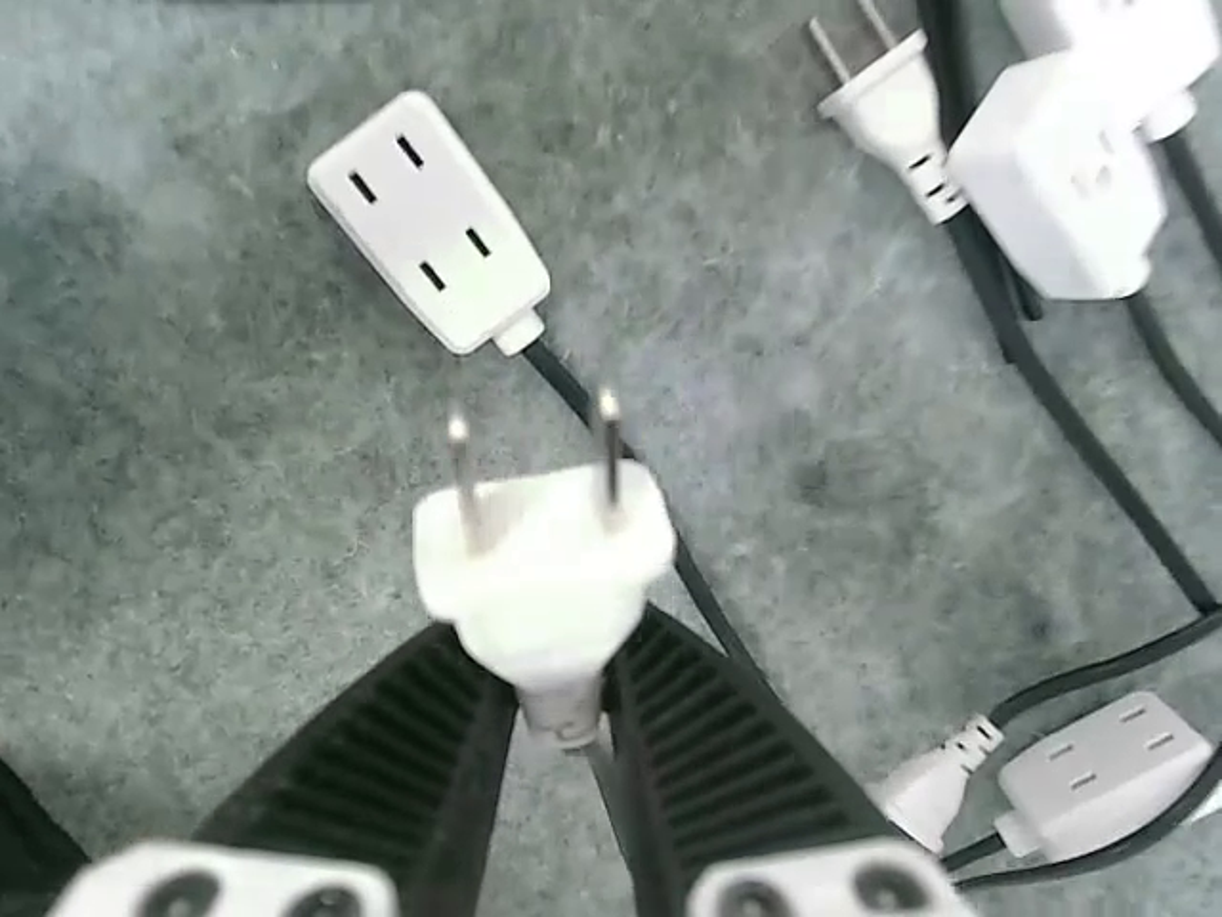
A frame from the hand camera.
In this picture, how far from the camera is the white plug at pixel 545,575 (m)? 0.105m
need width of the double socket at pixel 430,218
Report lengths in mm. 29mm
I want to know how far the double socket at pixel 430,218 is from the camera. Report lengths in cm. 17.3cm
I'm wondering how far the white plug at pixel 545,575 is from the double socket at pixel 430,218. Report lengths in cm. 9.7cm
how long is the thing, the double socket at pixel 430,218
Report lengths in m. 0.054m
